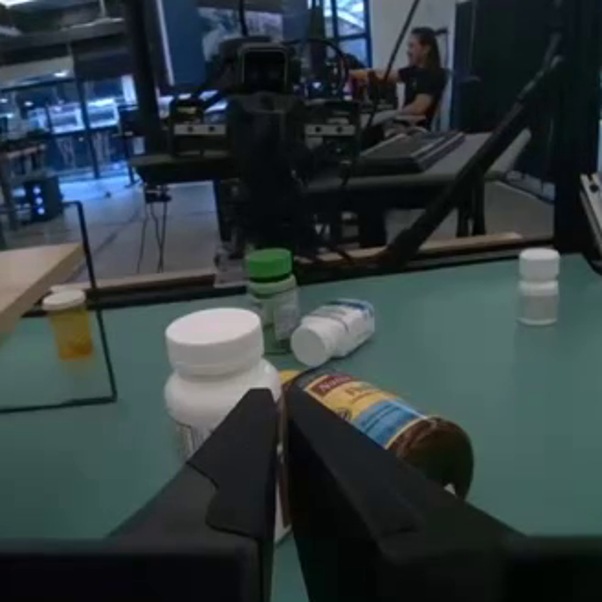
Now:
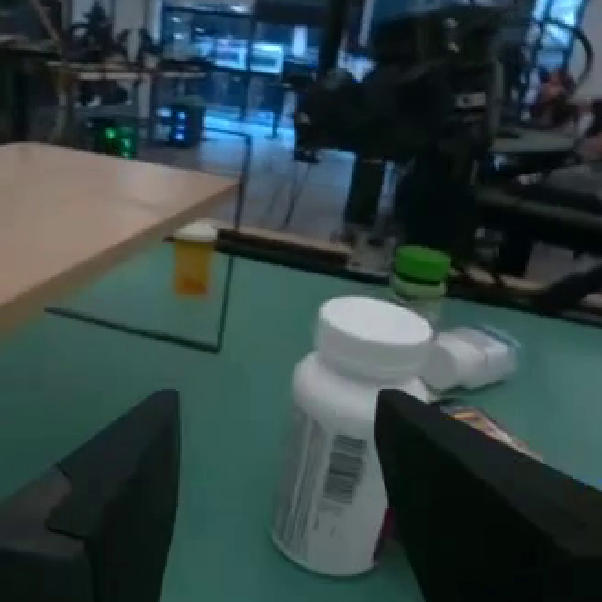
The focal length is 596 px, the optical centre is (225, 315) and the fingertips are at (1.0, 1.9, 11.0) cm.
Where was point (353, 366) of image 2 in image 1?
[205, 369]
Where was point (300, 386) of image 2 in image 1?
[171, 402]
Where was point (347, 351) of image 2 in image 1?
[196, 359]
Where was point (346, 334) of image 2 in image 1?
[190, 345]
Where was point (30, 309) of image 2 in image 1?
out of view
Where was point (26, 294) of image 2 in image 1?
out of view
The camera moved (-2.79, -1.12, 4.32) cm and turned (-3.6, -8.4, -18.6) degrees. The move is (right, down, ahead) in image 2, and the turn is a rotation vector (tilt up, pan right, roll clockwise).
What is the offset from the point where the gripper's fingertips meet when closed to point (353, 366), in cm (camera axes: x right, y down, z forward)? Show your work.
Match in image 1: (205, 369)
Lens distortion: small
With the camera's turn undone = (205, 369) rotated by (3.6, 8.4, 18.6) degrees = (281, 337)
Shift in x = 281 − 353 = -72 px
Pixels from centre = 281 − 225 = 56 px
Depth = (focal length × move right − pixels from centre × move ahead) / shift = (596 × (-2.79) − 56 × 4.32) / (-72) = (-1662.84 − 241.92) / (-72) = -1904.76 / (-72) = 26.5 cm
Right of the camera = (x − centre x) × depth / focal length = (353 − 225) × 26.5 / 596 = 5.7 cm
Down from the camera = (y − centre y) × depth / focal length = (366 − 315) × 26.5 / 596 = 2.3 cm
Offset = (right, down, depth) − fingertips = (5.7, 2.3, 26.5) − (1.0, 1.9, 11.0) = (4.7, 0.4, 15.5) cm
Between the fingers? no
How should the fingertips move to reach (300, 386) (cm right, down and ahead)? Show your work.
Match in image 1: (171, 402)
Lens distortion: small
With the camera's turn undone = (171, 402) rotated by (3.6, 8.4, 18.6) degrees = (238, 357)
Shift in x = 238 − 300 = -62 px
Pixels from centre = 238 − 225 = 13 px
Depth = (focal length × move right − pixels from centre × move ahead) / shift = (596 × (-2.79) − 13 × 4.32) / (-62) = (-1662.84 − 56.16) / (-62) = -1719 / (-62) = 27.7 cm
Right of the camera = (x − centre x) × depth / focal length = (300 − 225) × 27.7 / 596 = 3.5 cm
Down from the camera = (y − centre y) × depth / focal length = (386 − 315) × 27.7 / 596 = 3.3 cm
Offset = (right, down, depth) − fingertips = (3.5, 3.3, 27.7) − (1.0, 1.9, 11.0) = (2.5, 1.4, 16.7) cm
Between the fingers? no
